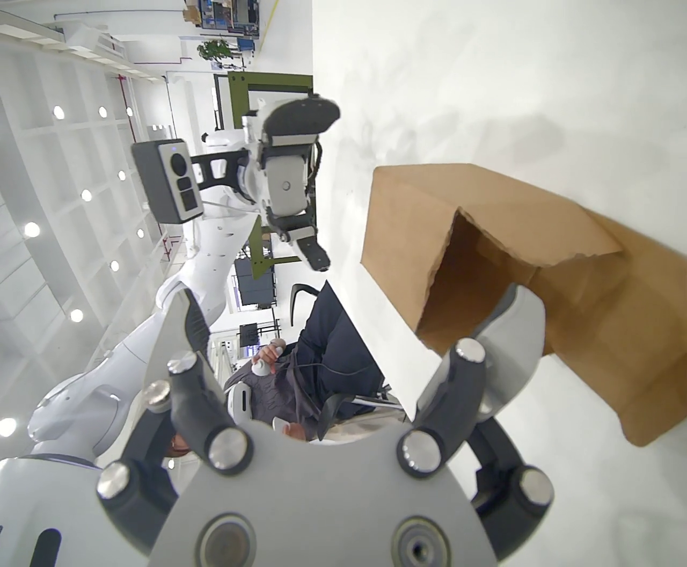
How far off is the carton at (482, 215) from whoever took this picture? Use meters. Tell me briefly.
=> Maybe 0.104 meters.
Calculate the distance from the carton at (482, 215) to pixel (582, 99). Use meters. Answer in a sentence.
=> It's about 0.086 meters.
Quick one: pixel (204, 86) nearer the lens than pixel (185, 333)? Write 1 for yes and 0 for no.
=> 0
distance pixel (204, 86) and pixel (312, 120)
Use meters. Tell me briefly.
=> Roughly 6.911 meters in a straight line.
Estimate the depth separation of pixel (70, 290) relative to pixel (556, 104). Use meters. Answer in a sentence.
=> I'd say 3.801 meters.
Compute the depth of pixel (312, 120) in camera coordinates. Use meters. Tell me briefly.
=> About 0.185 meters from the camera.
